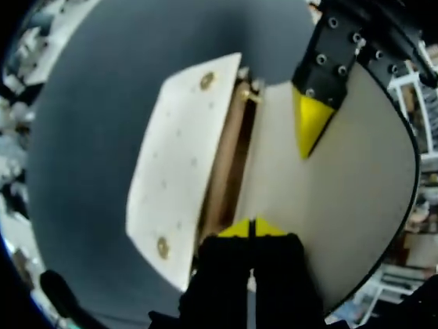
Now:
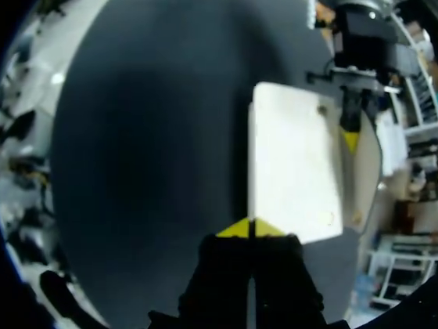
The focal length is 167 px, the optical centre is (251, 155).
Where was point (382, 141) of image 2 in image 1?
hidden
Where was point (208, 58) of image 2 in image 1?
[156, 47]
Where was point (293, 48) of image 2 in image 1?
[265, 41]
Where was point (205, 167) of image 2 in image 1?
[121, 142]
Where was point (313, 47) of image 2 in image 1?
[296, 43]
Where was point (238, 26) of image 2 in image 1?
[202, 18]
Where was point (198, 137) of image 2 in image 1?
[122, 115]
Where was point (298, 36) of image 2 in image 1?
[278, 30]
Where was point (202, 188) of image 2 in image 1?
[114, 160]
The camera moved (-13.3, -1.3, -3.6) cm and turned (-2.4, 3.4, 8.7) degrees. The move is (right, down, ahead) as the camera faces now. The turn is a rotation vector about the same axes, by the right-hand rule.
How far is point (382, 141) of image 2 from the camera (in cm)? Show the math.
In image 1: hidden, so can't triangulate
Depth ≈ 124.2 cm
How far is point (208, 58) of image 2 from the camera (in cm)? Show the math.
In image 1: (156, 47)
Lens distortion: too large to triangulate
Depth ≈ 22.5 cm
